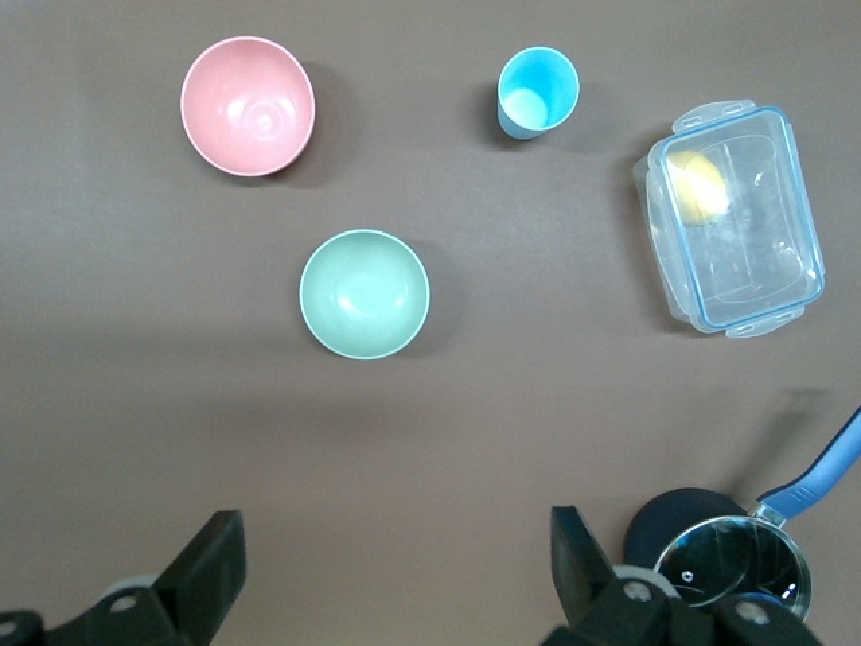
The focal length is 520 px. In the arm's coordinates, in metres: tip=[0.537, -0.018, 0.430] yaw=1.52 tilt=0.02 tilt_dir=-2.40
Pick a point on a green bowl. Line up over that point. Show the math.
Green bowl: pixel (363, 288)
Where the gripper would land: (427, 339)
Error right in the image ≈ -0.068 m
Error up in the image ≈ 0.061 m
Image right, in the arm's axes = (cos(yaw), sin(yaw)) = (cos(1.52), sin(1.52)) = (0.051, 0.999)
Image up, in the arm's axes = (-sin(yaw), cos(yaw)) = (-0.999, 0.051)
Move = error right · image right + error up · image up = -0.068 · (0.051, 0.999) + 0.061 · (-0.999, 0.051) = (-0.064, -0.065) m
Target = tip + move = (0.537, -0.018) + (-0.064, -0.065) = (0.473, -0.083) m
Length of the move = √((-0.064)² + (-0.065)²) = 0.091 m
Lined up before the move (within 0.02 m)? 0.091 ≥ 0.02, so no
